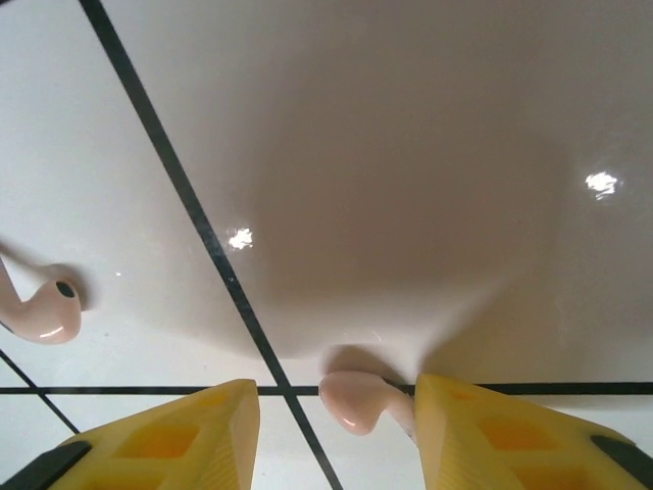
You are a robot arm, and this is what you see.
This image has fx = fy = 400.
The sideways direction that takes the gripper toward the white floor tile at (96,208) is left.
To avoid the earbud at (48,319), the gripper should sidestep right.
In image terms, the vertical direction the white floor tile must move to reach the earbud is down.
